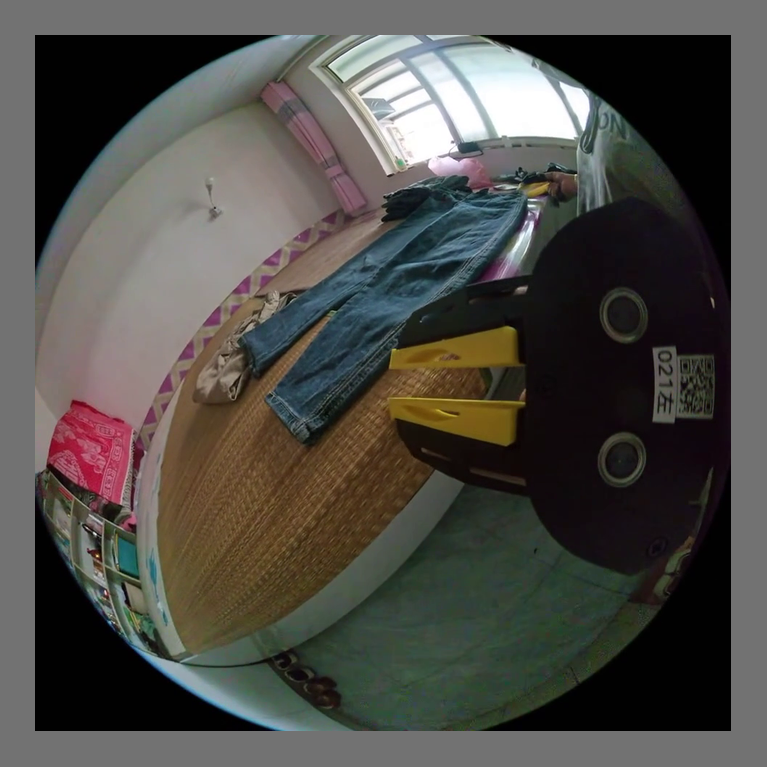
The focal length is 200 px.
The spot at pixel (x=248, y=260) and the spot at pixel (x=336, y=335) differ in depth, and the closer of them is the spot at pixel (x=336, y=335).
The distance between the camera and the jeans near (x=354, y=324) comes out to 297 mm.
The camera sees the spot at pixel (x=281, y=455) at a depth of 219 mm.
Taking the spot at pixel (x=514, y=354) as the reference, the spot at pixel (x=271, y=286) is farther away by 1149 mm.
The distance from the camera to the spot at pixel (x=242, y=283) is 1452 mm.
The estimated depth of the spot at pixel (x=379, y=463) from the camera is 172 mm.
